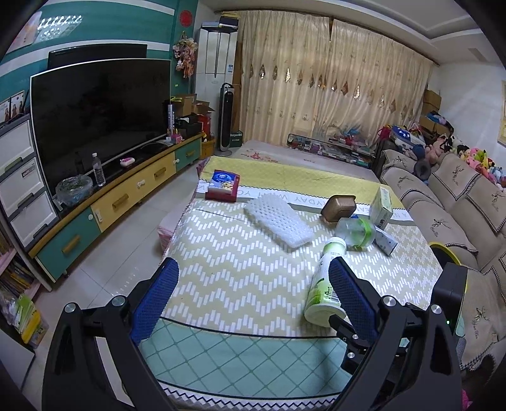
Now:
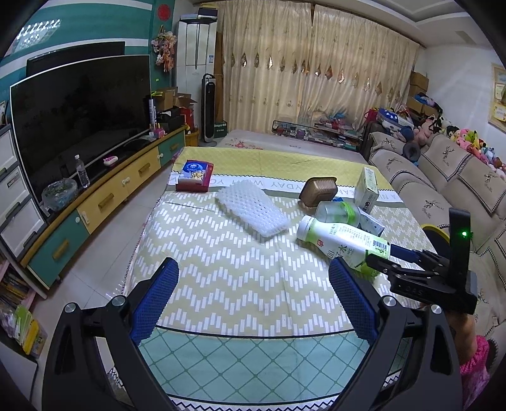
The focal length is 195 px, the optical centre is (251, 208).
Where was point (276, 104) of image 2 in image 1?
[292, 117]
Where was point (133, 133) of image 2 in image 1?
[150, 136]
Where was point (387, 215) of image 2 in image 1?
[399, 232]
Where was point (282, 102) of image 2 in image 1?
[298, 116]
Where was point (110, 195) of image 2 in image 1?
[125, 196]
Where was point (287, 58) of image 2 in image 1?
[304, 72]
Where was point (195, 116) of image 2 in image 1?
[212, 124]
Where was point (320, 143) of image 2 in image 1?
[333, 159]
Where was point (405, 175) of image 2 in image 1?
[415, 194]
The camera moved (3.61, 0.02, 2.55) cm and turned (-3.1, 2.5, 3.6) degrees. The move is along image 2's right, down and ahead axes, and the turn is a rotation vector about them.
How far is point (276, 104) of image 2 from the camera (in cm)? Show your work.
Match in image 1: (292, 117)
Lens distortion: too large to triangulate
Depth ~ 257.9 cm
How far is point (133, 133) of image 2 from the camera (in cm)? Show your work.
Match in image 1: (150, 136)
Lens distortion: too large to triangulate
Depth ~ 152.7 cm
